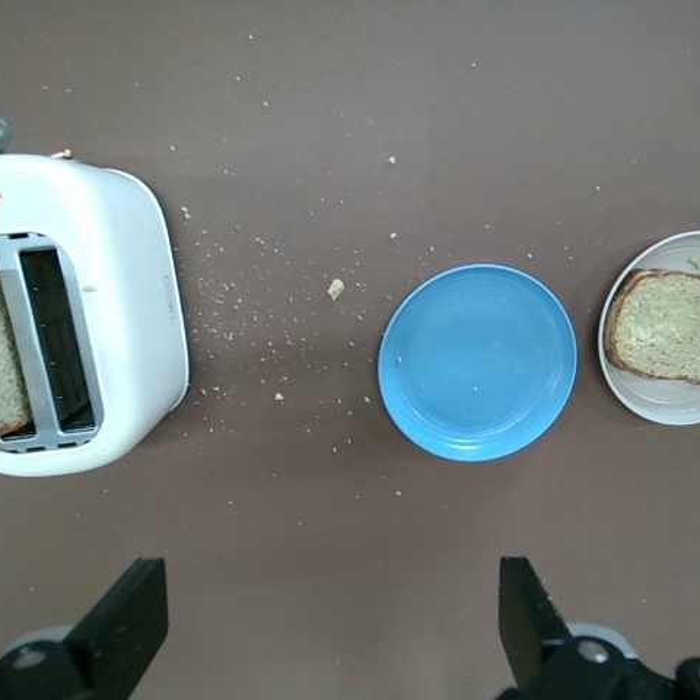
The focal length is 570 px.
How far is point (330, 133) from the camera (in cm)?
52.0
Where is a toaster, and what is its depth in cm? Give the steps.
Pixel: (69, 234)
Opposite edges: (16, 155), (88, 468)
Size in the image = sqrt((88 - 16)**2 + (468 - 155)**2) = 321 px
True size ~ 21.4 cm
Depth = focal length * true size / size in the image = 570 * 21.4 / 321 = 38.0 cm
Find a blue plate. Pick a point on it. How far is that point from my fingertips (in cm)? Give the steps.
Where the fingertips would meet: at (335, 570), depth ~ 16.4 cm
Blue plate: at (477, 353), depth ~ 56.9 cm
Ahead = object depth - fingertip depth = 56.9 - 16.4 = 40.5 cm
Right of the fingertips ~ 11.7 cm
Down from the fingertips ~ -6.5 cm
Straight-line distance = sqrt(ahead**2 + right**2 + down**2) = sqrt(40.5**2 + 11.7**2 + (-6.5)**2) = 42.7 cm
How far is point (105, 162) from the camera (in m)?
0.509
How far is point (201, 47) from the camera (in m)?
0.496
